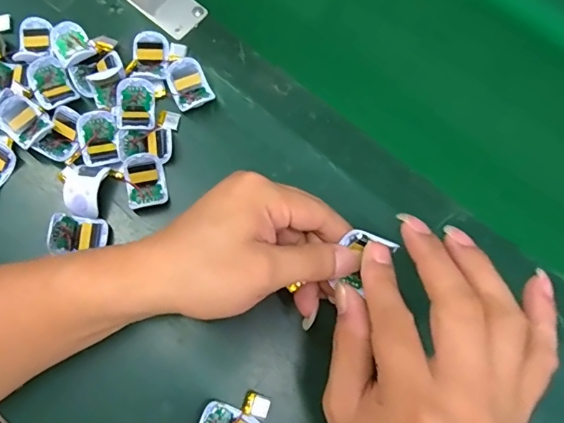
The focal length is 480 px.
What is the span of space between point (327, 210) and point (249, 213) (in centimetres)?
5.3

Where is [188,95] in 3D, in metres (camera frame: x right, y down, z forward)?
(-0.077, -0.095, 0.374)

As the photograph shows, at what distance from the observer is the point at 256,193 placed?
26.8 centimetres

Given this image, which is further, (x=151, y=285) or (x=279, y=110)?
(x=279, y=110)

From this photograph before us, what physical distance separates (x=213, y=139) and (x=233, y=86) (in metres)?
0.05

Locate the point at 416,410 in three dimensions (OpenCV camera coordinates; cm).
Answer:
(5.9, 9.0, 23.8)

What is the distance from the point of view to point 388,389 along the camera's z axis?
0.25 metres

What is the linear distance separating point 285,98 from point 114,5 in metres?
0.17

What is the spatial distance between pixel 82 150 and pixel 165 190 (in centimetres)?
7.2

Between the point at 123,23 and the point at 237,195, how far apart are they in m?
0.23

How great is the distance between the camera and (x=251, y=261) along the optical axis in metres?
0.26

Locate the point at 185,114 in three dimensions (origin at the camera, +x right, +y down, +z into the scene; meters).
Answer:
(-0.079, -0.079, 0.372)

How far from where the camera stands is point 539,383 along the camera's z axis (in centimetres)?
27.2

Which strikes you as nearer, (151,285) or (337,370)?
(151,285)

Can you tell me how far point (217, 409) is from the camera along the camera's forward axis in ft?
1.06

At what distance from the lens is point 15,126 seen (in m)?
0.34

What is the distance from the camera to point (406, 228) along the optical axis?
0.921 feet

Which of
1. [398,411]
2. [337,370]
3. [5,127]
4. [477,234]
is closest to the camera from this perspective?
[398,411]

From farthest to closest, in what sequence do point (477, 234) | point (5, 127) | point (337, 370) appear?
point (477, 234), point (5, 127), point (337, 370)

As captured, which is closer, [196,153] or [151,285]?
[151,285]

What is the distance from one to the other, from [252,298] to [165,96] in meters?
0.19

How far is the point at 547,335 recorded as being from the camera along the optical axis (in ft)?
0.89

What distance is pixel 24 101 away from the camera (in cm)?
33.9
